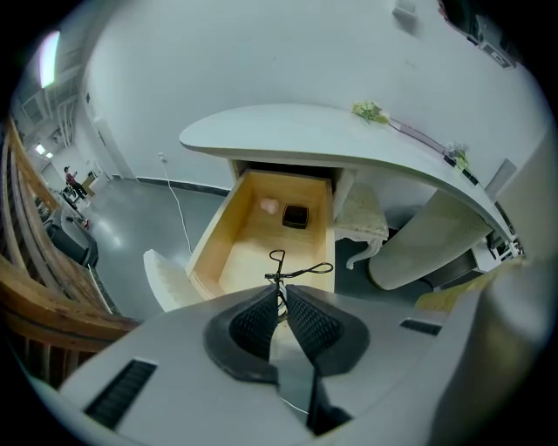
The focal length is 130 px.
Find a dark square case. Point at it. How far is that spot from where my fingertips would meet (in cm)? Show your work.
Where the fingertips would meet: pixel (287, 281), depth ≈ 11.0 cm
Dark square case: pixel (296, 215), depth ≈ 33.9 cm
Forward = object depth - fingertip depth = 33.9 - 11.0 = 22.9 cm
Right of the fingertips ≈ 3.7 cm
Down from the fingertips ≈ -7.0 cm
Distance = √(forward² + right² + down²) = √(22.9² + 3.7² + (-7.0)²) = 24.2 cm
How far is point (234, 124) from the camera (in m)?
0.207
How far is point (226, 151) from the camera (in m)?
0.134
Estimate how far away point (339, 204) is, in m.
0.355
